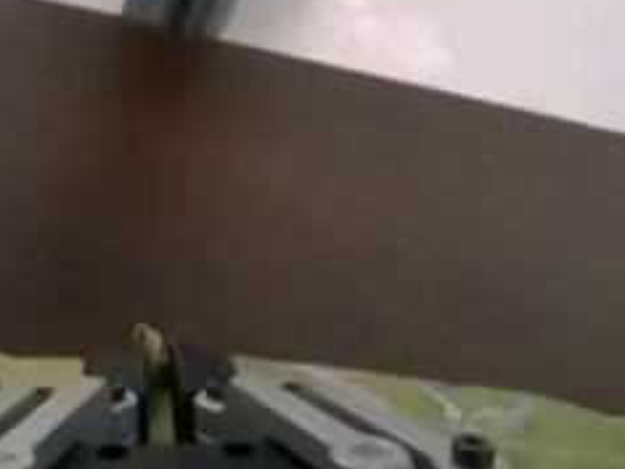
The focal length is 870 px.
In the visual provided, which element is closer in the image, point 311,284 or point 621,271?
point 311,284

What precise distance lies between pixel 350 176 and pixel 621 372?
18.2 cm

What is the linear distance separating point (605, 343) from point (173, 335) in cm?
27.4

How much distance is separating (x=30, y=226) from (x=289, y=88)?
256 mm

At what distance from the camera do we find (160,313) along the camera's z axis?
39.6cm

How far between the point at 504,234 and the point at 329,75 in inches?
6.46

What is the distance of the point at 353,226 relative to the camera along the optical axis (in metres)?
0.517

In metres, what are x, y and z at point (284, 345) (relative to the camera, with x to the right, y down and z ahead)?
(-0.015, 0.051, 0.419)

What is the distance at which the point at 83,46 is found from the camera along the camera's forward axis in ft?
1.730

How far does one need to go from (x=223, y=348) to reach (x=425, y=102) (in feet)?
1.110

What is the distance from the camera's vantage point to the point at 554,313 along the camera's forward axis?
543 mm

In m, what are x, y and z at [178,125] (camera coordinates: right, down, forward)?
(-0.080, -0.064, 0.511)

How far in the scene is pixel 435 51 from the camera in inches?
35.59

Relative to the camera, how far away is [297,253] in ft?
1.556

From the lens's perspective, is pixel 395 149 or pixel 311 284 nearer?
pixel 311 284

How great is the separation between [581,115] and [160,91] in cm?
62.5

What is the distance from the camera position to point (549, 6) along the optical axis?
91.1 centimetres

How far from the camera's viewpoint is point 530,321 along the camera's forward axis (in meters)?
0.528

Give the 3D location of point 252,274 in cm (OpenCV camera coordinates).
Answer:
(-3.1, 2.0, 44.5)

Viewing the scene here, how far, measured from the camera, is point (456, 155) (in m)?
0.636
